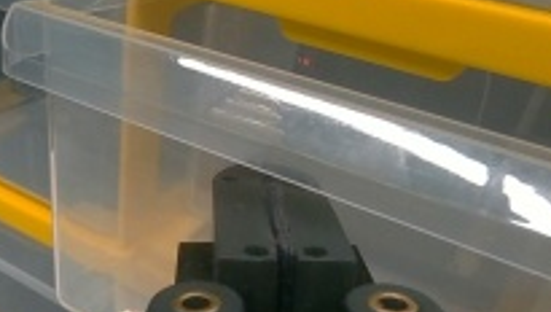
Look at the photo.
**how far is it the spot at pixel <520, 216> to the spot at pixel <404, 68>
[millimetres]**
53 millimetres

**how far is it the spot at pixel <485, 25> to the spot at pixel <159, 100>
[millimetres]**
62 millimetres

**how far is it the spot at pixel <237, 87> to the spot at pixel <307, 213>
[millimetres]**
23 millimetres

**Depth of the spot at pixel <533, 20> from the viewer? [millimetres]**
112 millimetres

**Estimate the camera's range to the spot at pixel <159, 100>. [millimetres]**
105 millimetres

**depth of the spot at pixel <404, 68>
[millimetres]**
127 millimetres

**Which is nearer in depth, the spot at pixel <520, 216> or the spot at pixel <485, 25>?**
the spot at pixel <520, 216>

